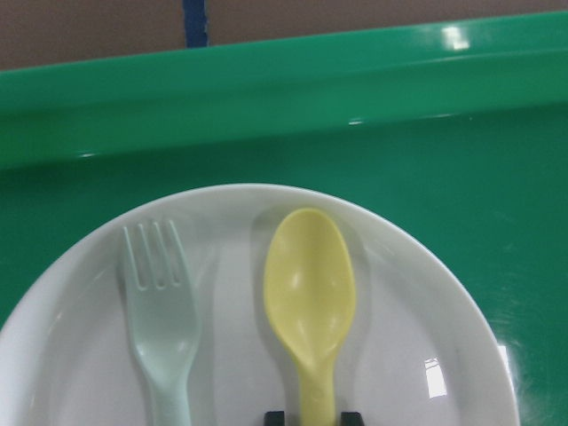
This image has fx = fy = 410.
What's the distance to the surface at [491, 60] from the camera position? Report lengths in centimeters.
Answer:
That's 14.0 centimeters.
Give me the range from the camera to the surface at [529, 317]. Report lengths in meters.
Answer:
It's 0.165 meters away.
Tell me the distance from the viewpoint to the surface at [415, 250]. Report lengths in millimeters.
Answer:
It's about 154 millimeters away.
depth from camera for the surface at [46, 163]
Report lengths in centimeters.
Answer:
It's 15.9 centimeters away.
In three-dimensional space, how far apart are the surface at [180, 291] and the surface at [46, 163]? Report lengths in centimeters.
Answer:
Approximately 7.2 centimeters.
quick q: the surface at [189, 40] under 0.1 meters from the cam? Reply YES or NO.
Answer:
NO.
